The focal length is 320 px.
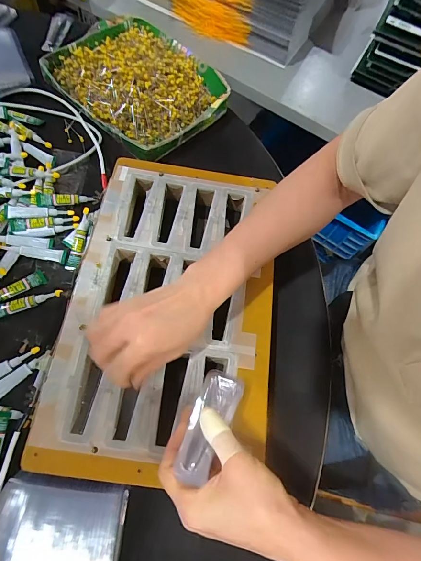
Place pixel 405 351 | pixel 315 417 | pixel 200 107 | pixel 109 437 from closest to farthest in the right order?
pixel 405 351 → pixel 109 437 → pixel 315 417 → pixel 200 107

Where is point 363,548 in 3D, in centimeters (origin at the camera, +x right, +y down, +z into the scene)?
(10.7, 18.8, 22.5)

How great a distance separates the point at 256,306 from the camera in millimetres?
380

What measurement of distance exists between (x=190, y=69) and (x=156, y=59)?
58mm

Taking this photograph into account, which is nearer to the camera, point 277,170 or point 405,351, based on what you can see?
point 405,351

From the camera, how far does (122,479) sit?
0.296 metres

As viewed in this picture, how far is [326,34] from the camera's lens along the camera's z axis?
2.510 feet

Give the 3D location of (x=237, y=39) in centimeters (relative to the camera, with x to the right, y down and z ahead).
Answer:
(5.3, -47.6, 65.7)

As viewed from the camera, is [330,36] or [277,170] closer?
[277,170]

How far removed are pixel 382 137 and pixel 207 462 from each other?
29.7 centimetres

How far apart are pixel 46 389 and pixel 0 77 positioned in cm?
51.5

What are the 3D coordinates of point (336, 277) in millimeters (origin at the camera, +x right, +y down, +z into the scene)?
(199, -4, 521)

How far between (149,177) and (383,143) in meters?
0.289

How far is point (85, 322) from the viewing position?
0.351 m

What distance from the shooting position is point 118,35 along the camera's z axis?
58.4 cm

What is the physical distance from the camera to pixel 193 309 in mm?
301

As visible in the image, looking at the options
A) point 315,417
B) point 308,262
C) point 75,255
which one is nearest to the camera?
point 315,417

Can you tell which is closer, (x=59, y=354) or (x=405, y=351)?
(x=405, y=351)

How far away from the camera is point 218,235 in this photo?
41.7 centimetres

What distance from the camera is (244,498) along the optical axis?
0.227 meters

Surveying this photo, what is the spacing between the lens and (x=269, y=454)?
0.351 meters

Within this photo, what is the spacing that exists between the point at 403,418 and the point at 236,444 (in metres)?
0.128

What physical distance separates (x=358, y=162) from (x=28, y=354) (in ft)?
1.286
